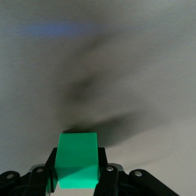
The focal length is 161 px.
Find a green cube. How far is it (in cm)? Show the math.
Position in the image: (78, 159)
Endpoints: (55, 160), (98, 160)
Apparent span = 98 - 55 = 43 px
Real span ≈ 3.4 cm
Depth = focal length * real span / apparent span = 161 * 3.4 / 43 = 12.7 cm
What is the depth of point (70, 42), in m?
0.11
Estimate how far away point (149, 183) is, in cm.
9.7
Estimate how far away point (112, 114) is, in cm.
14.8
